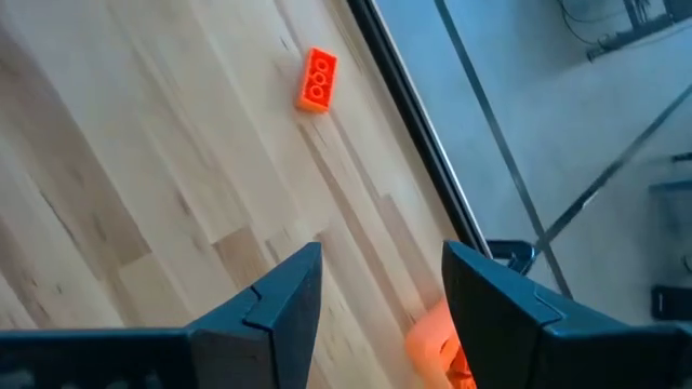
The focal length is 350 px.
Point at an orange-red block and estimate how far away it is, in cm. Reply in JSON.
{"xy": [314, 102], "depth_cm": 38.5}
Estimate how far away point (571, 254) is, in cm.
215.3
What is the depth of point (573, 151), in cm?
230.3
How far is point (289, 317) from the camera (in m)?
0.068
